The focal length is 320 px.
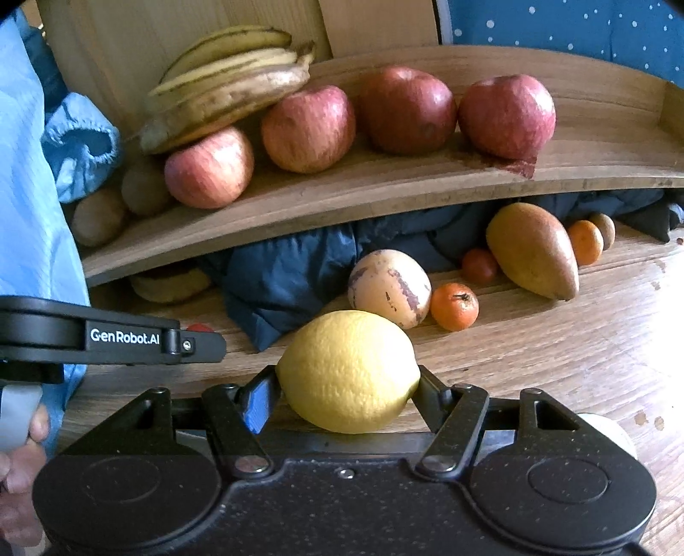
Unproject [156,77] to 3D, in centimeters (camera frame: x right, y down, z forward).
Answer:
(-17.5, -20.0, 20.2)

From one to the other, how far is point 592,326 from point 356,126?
0.217 meters

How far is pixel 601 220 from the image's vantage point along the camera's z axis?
188mm

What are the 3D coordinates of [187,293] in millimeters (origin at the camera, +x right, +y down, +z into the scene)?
(-138, -1, 252)

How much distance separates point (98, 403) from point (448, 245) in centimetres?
32.1

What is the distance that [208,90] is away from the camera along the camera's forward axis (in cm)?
15.1

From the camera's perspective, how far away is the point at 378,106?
0.182m

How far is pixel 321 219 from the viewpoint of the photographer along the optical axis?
7.56 inches

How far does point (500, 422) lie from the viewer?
0.083 metres

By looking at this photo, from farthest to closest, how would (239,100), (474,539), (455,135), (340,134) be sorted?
(455,135)
(340,134)
(239,100)
(474,539)

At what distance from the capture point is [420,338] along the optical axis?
0.638 ft

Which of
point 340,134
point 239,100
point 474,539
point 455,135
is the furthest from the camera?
point 455,135

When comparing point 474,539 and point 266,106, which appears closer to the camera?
point 474,539

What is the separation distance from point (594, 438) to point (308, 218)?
0.180 m

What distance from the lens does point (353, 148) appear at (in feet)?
0.752

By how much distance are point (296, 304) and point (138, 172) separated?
0.182 meters

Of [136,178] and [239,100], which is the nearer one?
[239,100]

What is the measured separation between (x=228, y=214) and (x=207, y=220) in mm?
17

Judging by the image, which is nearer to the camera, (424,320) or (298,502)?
(298,502)

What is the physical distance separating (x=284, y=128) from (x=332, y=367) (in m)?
0.155

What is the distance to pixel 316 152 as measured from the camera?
0.626ft

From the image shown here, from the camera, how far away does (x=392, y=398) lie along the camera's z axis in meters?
0.109

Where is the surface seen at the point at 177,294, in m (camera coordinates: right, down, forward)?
(-0.147, 0.000, 0.250)
